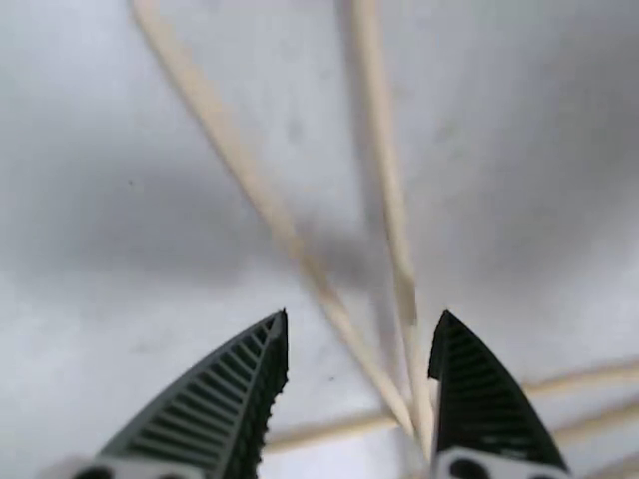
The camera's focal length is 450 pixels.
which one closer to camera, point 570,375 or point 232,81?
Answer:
point 232,81
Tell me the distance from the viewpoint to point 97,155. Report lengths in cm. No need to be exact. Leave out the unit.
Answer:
12
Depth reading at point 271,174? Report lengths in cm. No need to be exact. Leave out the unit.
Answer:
12
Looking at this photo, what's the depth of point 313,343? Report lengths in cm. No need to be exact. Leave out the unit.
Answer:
15
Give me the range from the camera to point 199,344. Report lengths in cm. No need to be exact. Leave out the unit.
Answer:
15
